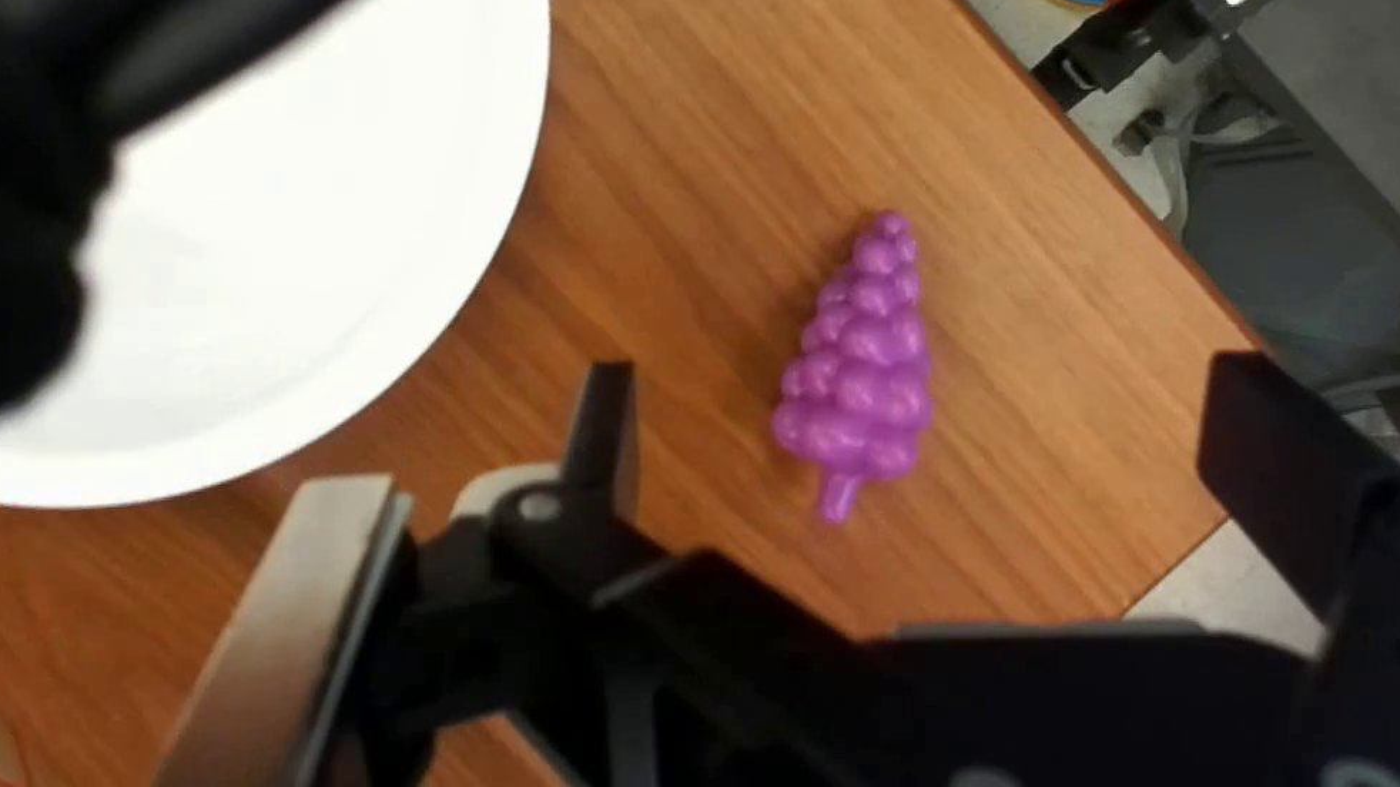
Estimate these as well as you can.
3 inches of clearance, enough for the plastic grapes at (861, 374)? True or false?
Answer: True.
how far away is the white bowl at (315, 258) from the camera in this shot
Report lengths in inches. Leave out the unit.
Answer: 11
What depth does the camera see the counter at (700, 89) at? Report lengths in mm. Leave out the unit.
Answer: 301
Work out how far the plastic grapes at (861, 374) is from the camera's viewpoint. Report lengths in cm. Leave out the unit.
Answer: 28
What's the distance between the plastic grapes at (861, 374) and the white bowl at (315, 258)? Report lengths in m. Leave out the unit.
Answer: 0.15
